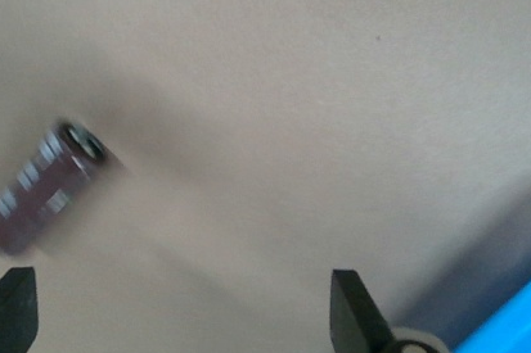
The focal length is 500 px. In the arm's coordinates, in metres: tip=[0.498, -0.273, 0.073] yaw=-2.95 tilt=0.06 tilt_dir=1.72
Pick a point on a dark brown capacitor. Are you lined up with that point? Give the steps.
Dark brown capacitor: at (40, 189)
Going straight down, the gripper lands at: (194, 209)
Offset right in the picture: about -0.066 m
Offset up in the picture: about 0.019 m
Picture right, in the arm's axes = (cos(yaw), sin(yaw)) = (cos(-2.95), sin(-2.95)) = (-0.982, -0.190)
Picture up, in the arm's axes = (-sin(yaw), cos(yaw)) = (0.190, -0.982)
Move = offset right * picture right + offset up * picture up = -0.066 * (-0.982, -0.190) + 0.019 * (0.190, -0.982) = (0.068, -0.006) m
Target = tip + move = (0.498, -0.273) + (0.068, -0.006) = (0.566, -0.279) m
Length of the move = sqrt(0.068^2 + (-0.006)^2) = 0.068 m
Lined up (within 0.02 m)? 0.068 >= 0.02, so no
